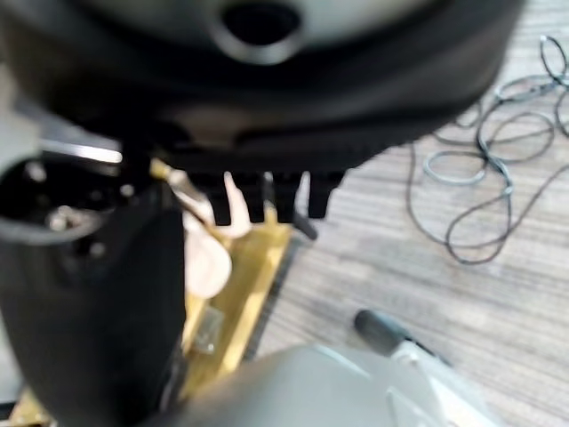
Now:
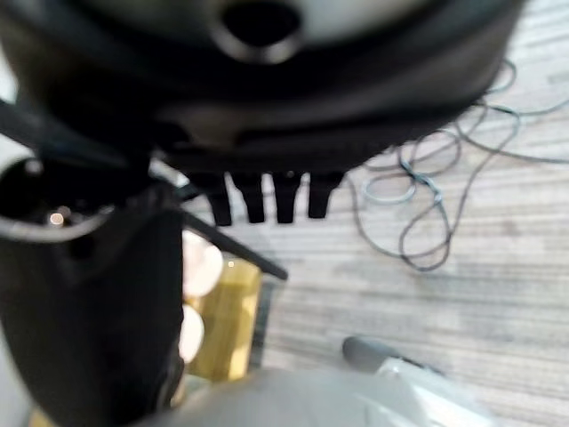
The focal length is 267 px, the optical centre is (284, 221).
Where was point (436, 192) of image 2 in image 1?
[508, 183]
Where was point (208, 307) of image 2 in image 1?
[236, 249]
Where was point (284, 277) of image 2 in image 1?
[314, 237]
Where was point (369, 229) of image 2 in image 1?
[418, 207]
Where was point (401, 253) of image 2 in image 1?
[446, 240]
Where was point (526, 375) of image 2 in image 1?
[537, 389]
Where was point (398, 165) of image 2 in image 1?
[474, 143]
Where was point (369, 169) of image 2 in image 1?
[439, 141]
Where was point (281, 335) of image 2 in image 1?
[297, 291]
